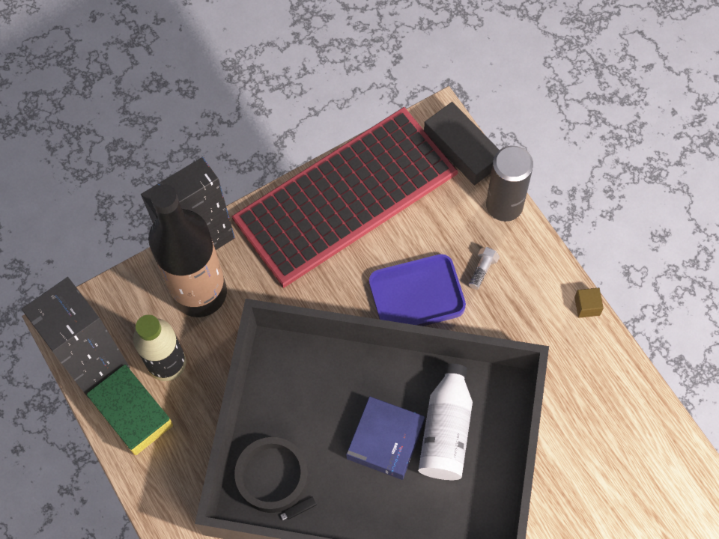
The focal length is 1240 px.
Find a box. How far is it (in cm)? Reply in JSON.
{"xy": [386, 438], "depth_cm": 159.6}
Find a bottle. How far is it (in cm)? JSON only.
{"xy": [447, 426], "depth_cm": 157.2}
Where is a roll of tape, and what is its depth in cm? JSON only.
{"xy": [264, 446], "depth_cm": 160.7}
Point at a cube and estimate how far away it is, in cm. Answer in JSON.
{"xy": [589, 302], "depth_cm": 166.3}
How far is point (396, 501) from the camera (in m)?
1.592
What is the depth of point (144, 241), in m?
2.671
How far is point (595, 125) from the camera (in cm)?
275.8
